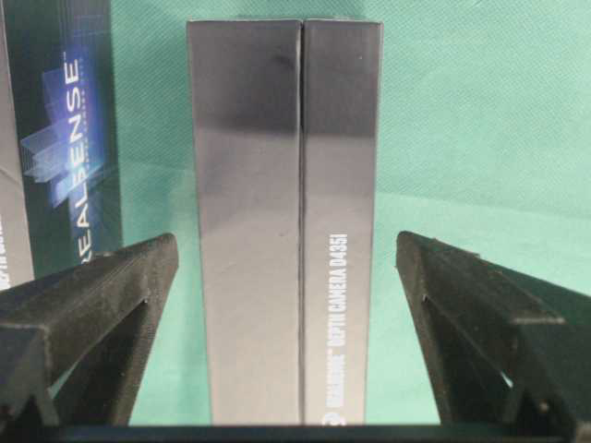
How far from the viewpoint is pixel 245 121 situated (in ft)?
0.561

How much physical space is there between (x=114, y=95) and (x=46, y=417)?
0.194 metres

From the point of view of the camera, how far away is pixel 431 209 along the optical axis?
27.9cm

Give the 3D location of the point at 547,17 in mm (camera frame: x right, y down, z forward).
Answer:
(106, -88, 249)

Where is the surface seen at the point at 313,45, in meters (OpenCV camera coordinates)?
(0.006, -0.050, 0.164)

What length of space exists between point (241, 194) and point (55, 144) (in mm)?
72

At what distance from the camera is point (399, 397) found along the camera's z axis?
1.022 ft

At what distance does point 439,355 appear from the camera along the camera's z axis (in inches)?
5.04

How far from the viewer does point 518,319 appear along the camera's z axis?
0.094 metres

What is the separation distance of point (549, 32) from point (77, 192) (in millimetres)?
202

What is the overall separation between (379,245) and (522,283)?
17.7 cm

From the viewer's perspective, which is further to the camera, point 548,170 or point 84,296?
point 548,170

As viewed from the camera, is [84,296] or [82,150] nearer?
[84,296]

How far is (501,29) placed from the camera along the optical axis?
9.91 inches

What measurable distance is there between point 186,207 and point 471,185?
13.1cm

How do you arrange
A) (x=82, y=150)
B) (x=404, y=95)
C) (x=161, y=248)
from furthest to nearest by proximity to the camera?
1. (x=404, y=95)
2. (x=82, y=150)
3. (x=161, y=248)

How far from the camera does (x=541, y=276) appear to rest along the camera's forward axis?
0.284 metres

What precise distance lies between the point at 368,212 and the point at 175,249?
0.196 feet

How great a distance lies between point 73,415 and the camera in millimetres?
117

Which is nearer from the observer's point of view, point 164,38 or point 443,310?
point 443,310

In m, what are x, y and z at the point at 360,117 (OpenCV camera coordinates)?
(0.020, -0.032, 0.171)

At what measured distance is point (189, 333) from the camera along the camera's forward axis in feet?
0.988

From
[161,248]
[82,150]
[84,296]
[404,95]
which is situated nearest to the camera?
[84,296]
